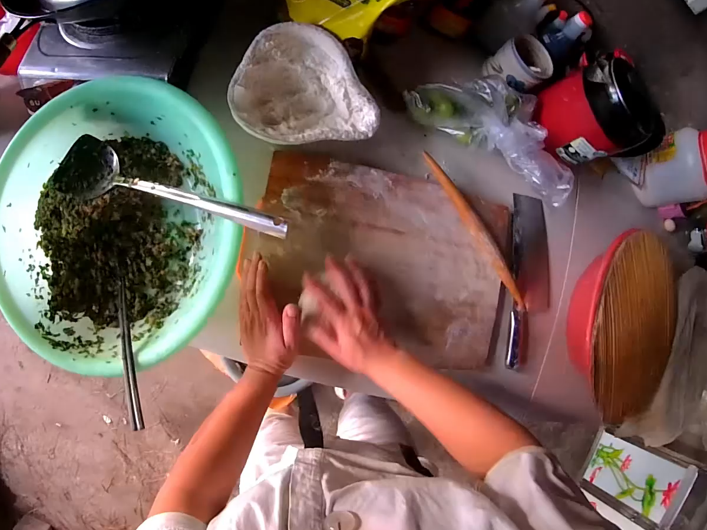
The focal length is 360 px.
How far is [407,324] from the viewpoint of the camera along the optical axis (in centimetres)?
52.3

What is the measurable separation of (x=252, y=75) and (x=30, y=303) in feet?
1.444

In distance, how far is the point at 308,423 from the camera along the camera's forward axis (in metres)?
0.497

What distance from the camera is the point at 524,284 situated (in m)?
0.614

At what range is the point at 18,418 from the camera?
38.49 inches

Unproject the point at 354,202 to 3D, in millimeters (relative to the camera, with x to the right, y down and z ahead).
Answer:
(2, -89, 514)

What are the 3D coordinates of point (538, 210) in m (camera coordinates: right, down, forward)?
(0.356, -0.102, 0.621)

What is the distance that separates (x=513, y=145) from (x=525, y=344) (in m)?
0.350

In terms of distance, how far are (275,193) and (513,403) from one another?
23.02 inches

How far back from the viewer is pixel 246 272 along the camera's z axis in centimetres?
44.6

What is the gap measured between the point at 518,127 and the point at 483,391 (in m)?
0.452

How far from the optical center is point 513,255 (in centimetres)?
60.4

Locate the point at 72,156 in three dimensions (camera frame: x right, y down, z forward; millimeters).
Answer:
(-389, -156, 377)

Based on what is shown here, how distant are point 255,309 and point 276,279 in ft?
0.217

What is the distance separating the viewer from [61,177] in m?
0.371

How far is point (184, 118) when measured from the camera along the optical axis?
1.239 ft

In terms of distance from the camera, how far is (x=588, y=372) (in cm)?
50.3

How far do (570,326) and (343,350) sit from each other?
1.631 ft
